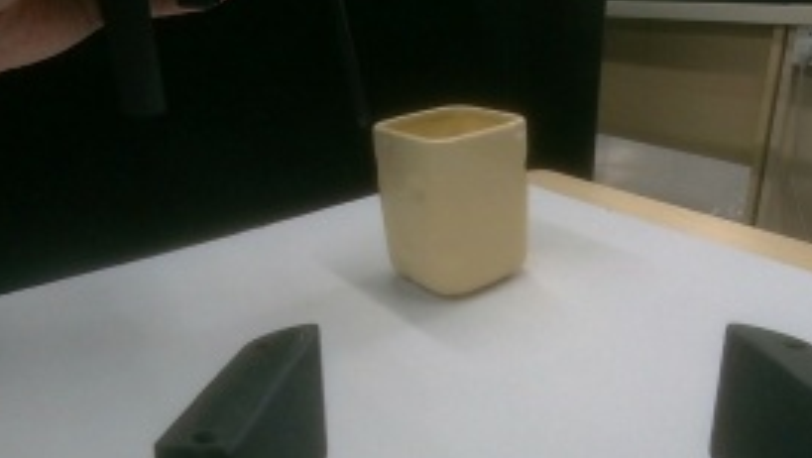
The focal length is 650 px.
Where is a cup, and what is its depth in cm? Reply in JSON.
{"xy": [450, 150], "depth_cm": 39.2}
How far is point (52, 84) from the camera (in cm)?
88.7
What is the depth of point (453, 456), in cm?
30.8
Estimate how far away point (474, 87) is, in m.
1.241
